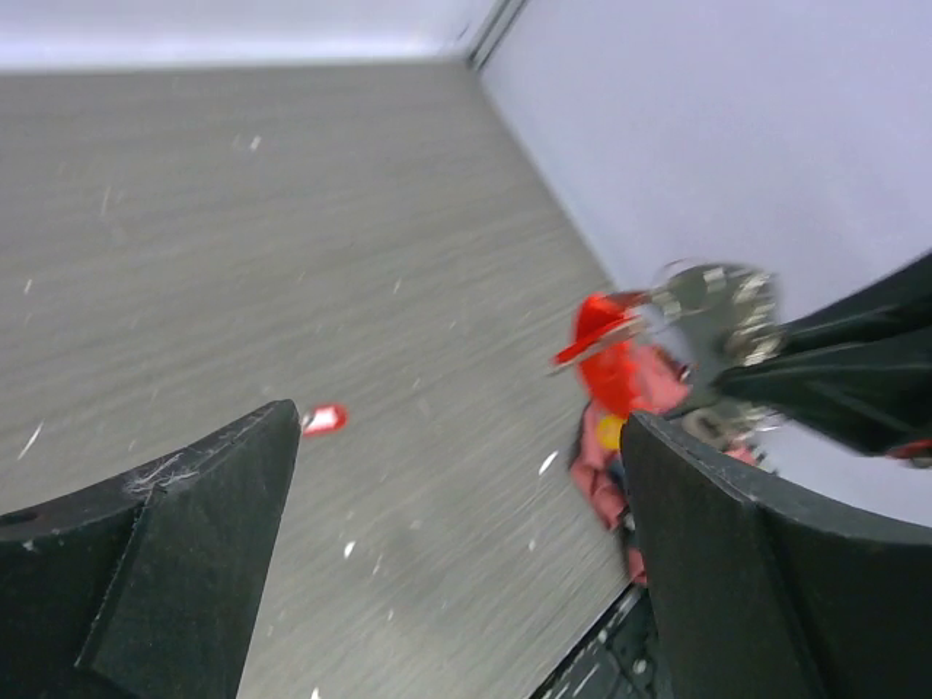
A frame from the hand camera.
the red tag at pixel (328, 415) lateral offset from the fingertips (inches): left by 4.8
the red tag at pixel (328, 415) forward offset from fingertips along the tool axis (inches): 7.7
